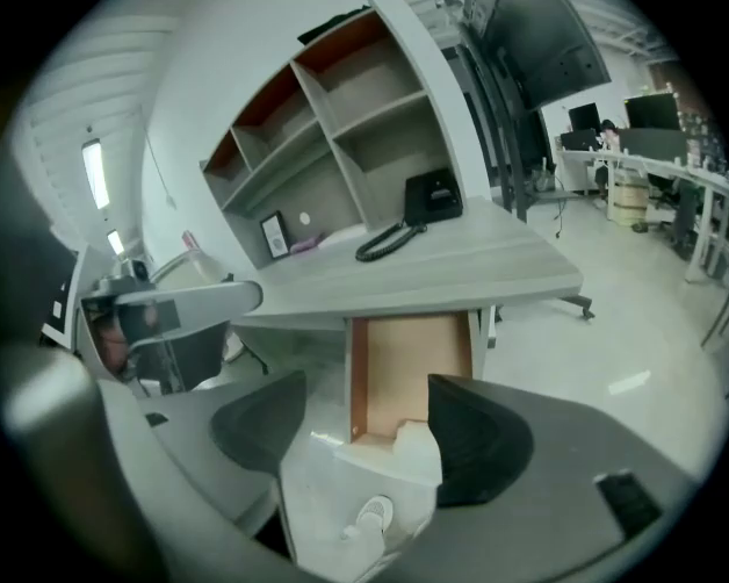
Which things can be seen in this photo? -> A desk, shelves, a black phone, a picture frame, a drawer, monitors and gripper fingers are in view.
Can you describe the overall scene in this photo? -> A wide fisheye view shows an office with a grey desk, a shelf unit above it and an open, empty drawer below. Dark gripper fingers reach in from the bottom edge. Other desks with monitors stand in the background on the right.
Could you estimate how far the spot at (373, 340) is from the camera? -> Approx. 32cm.
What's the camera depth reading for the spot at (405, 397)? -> Approx. 27cm.
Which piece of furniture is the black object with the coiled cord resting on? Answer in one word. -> Desk
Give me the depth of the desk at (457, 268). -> Approx. 18cm.
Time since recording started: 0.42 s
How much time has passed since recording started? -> 0.42 s
